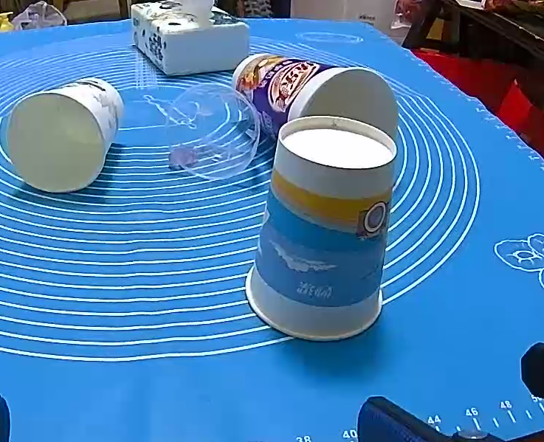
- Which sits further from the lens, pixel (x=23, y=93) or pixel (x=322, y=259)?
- Pixel (x=23, y=93).
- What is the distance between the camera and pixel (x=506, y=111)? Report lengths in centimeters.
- 98.0cm.
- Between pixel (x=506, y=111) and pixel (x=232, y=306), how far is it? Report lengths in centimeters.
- 89.2cm.
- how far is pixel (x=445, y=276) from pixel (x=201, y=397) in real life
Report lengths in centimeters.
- 15.8cm.
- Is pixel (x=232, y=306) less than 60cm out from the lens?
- Yes.
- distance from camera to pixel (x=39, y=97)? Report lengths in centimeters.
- 31.2cm.
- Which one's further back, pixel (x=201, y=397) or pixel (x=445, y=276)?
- Pixel (x=445, y=276).
